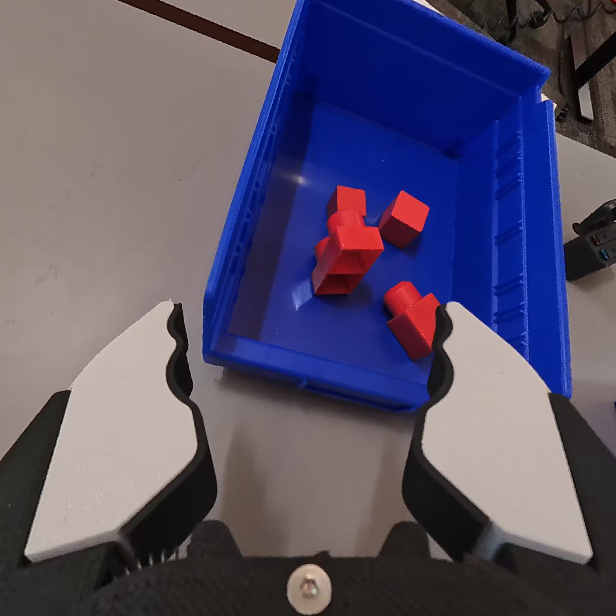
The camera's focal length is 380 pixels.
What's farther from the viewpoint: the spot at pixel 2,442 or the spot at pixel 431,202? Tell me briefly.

Probably the spot at pixel 431,202.

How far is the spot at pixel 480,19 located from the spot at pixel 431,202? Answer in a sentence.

I'd say 207.6 centimeters.

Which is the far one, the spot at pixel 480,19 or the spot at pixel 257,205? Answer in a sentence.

The spot at pixel 480,19 is deeper.

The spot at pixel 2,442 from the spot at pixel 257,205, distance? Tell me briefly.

Somewhere around 21.5 centimeters.

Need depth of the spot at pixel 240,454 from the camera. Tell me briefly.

25.4 centimeters or so.

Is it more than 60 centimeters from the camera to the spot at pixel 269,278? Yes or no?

No

